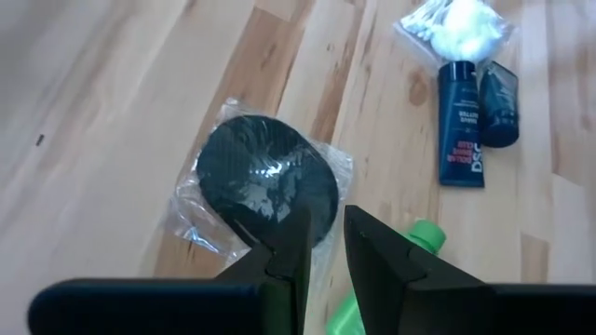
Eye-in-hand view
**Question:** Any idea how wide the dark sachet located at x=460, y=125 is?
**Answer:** Around 0.033 m across.

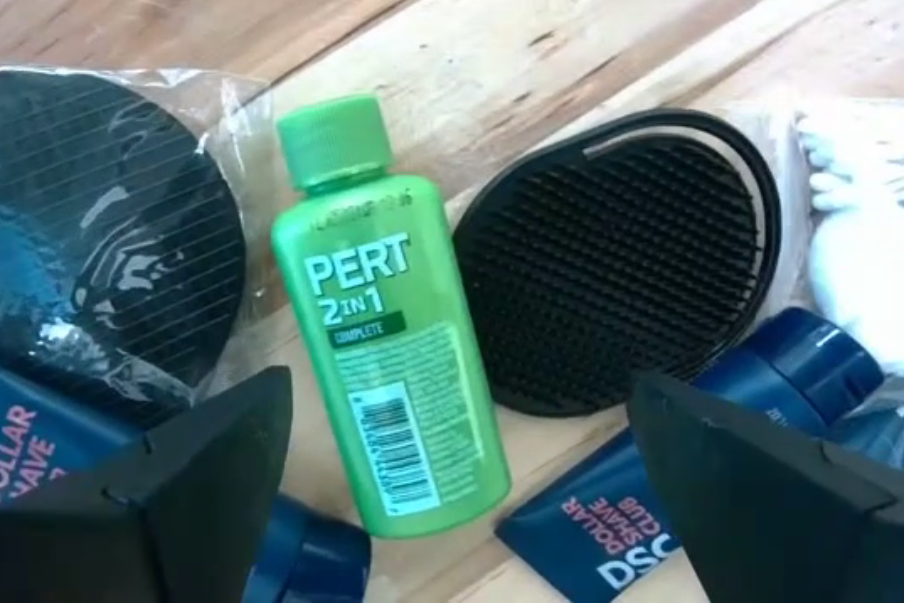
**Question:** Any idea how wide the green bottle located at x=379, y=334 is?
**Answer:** Around 0.037 m across.

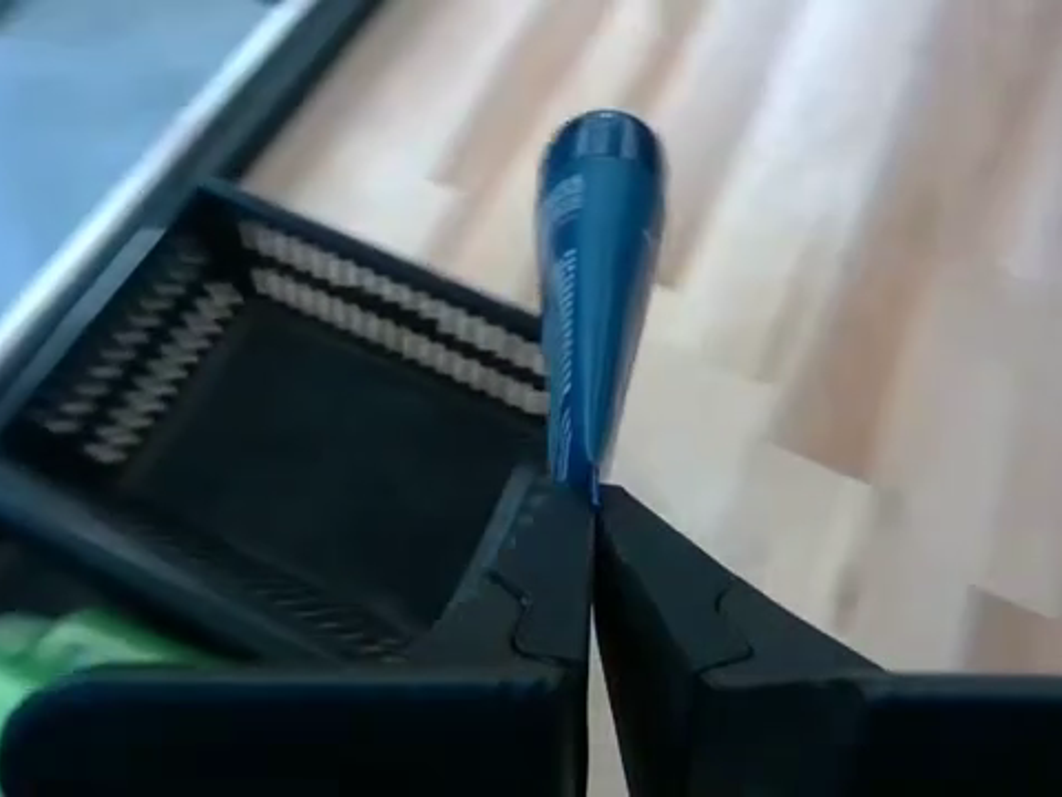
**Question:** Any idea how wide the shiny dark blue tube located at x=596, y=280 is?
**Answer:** Around 0.017 m across.

